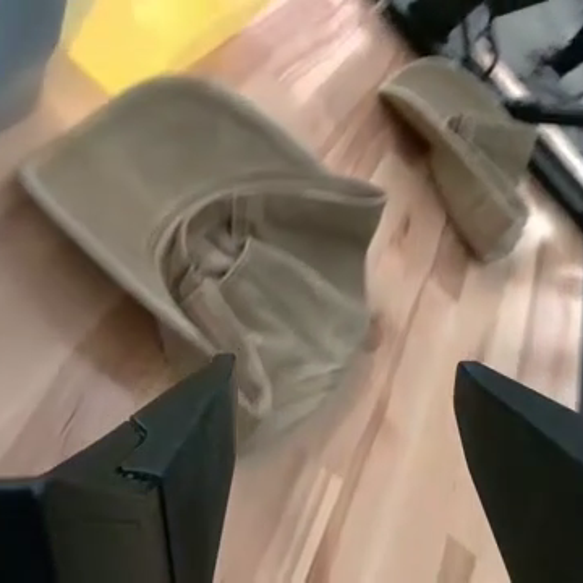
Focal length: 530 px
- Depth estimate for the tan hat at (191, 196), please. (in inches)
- approximately 13.2 inches
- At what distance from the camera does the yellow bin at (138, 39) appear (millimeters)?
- approximately 334 millimeters
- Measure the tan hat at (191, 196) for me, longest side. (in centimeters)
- approximately 22.3 centimeters
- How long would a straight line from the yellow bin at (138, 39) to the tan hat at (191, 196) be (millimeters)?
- approximately 107 millimeters
